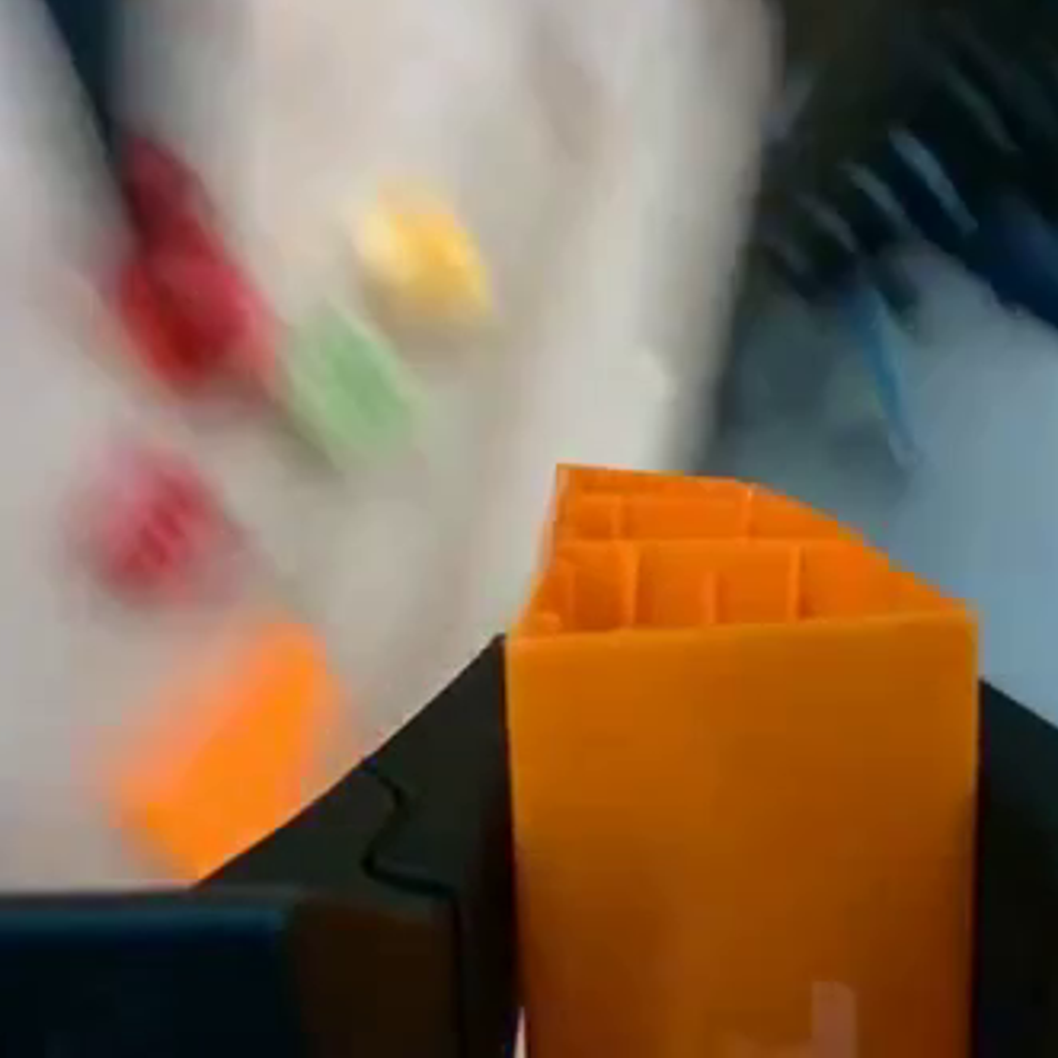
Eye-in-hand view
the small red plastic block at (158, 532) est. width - 0.041 m.
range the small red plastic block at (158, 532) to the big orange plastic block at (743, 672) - 0.260 m.
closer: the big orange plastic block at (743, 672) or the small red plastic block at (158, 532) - The big orange plastic block.
